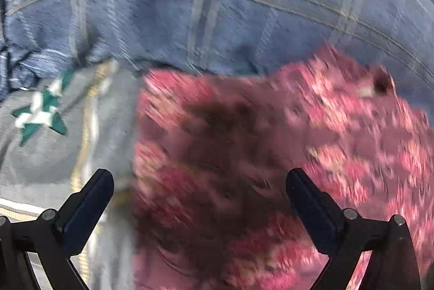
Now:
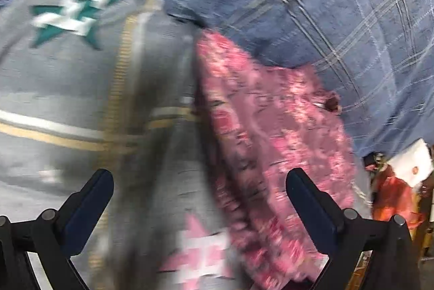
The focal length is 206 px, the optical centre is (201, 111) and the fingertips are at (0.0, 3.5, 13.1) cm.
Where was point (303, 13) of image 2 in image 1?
out of view
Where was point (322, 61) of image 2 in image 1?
[338, 34]
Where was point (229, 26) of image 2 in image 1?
[195, 52]
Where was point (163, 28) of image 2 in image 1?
[125, 88]
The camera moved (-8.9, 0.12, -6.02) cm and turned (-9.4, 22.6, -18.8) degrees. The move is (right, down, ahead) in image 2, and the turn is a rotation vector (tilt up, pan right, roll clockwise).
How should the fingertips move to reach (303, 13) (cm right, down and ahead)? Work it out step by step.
Match in image 1: out of view, so can't triangulate
Depth ≈ 20.4 cm
Right of the camera ≈ 12.3 cm
Down from the camera ≈ -11.8 cm
Offset = (right, down, depth) - fingertips = (12.3, -11.8, 20.4) - (0.0, 3.5, 13.1) = (12.3, -15.3, 7.3) cm
Between the fingers? no
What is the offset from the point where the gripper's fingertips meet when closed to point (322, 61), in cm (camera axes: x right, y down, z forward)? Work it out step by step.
Match in image 1: (338, 34)
Lens distortion: large, but it has little effect on this depth
With the camera's turn undone = (338, 34) rotated by (9.4, -22.6, 18.8) degrees = (266, 42)
Shift in x = 266 - 322 = -56 px
Pixels from centre = 266 - 201 = 65 px
Depth = (focal length * move right - pixels from centre * move ahead) / shift = (206 * (-8.9) - 65 * (-6.02)) / (-56) = (-1833.4 - (-391.3)) / (-56) = -1442.1 / (-56) = 25.8 cm
Right of the camera ≈ 17.8 cm
Down from the camera ≈ -7.3 cm
Offset = (right, down, depth) - fingertips = (17.8, -7.3, 25.8) - (0.0, 3.5, 13.1) = (17.8, -10.8, 12.7) cm
Between the fingers? no
